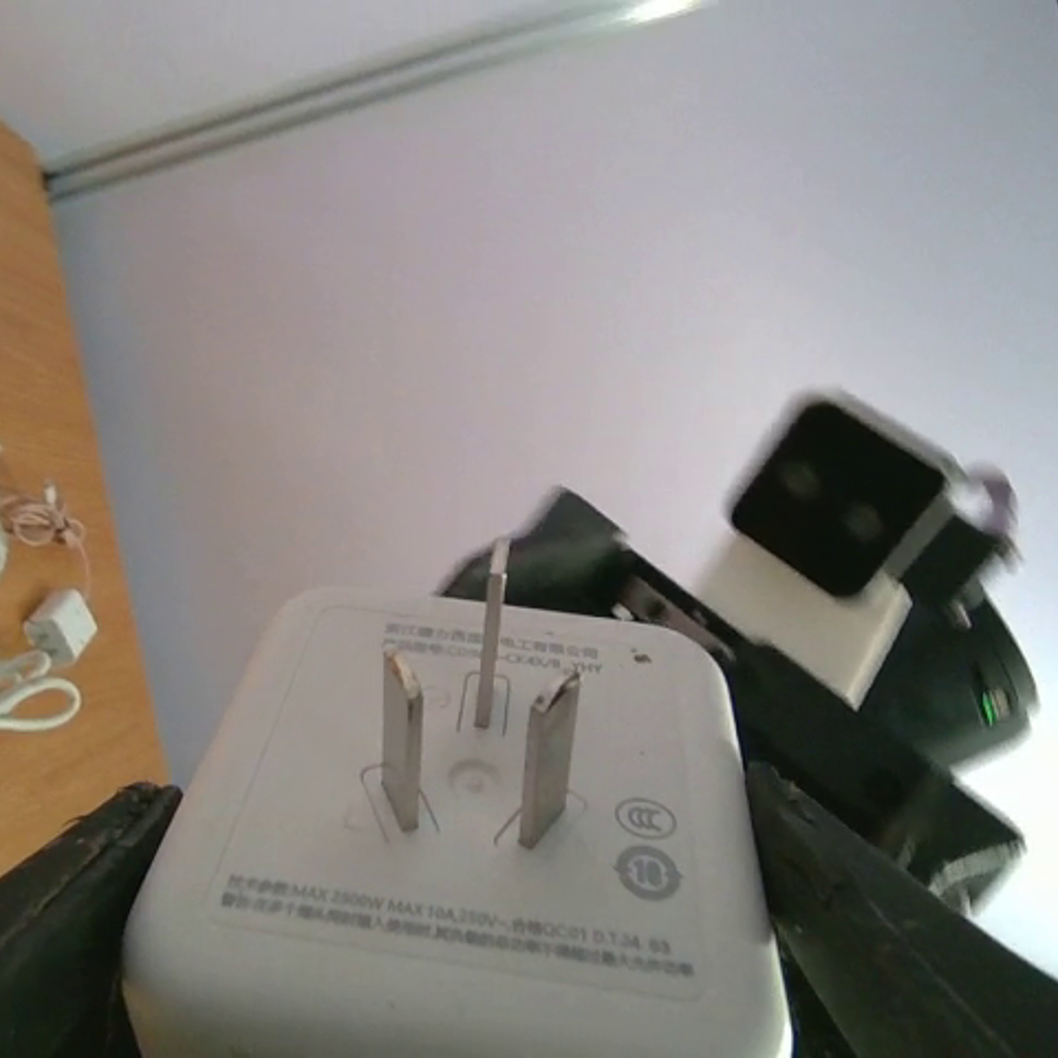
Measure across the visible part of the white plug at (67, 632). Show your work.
True size ≈ 4.5 cm
Opposite edges: (39, 603), (84, 649)
Size in pixels = √((84 − 39)² + (649 − 603)²) = 64 px
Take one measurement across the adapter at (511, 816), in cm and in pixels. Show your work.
True size ≈ 5.6 cm
Opposite edges: (177, 816), (748, 816)
Size in pixels = 748 − 177 = 571 px
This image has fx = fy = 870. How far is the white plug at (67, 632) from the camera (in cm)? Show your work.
Depth = focal length × true size ÷ size in pixels = 870 × 4.5 ÷ 64 = 61.2 cm
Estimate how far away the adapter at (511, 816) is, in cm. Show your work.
Depth = focal length × true size ÷ size in pixels = 870 × 5.6 ÷ 571 = 8.5 cm
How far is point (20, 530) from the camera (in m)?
0.613
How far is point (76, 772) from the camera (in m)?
0.624
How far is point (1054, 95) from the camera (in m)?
0.754
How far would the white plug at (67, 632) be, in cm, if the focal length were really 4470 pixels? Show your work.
Depth = focal length × true size ÷ size in pixels = 4470 × 4.5 ÷ 64 = 314.3 cm
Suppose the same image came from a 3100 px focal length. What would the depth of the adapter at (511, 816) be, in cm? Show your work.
Depth = focal length × true size ÷ size in pixels = 3100 × 5.6 ÷ 571 = 30.4 cm
